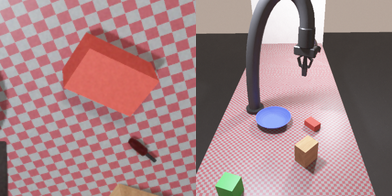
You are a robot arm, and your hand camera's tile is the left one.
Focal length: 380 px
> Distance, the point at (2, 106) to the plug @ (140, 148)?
~141 mm
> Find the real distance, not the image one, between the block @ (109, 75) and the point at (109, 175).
~147 mm
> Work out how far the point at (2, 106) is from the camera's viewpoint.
~354 mm
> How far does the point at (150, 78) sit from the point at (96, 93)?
~44 mm
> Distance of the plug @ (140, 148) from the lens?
~391 mm
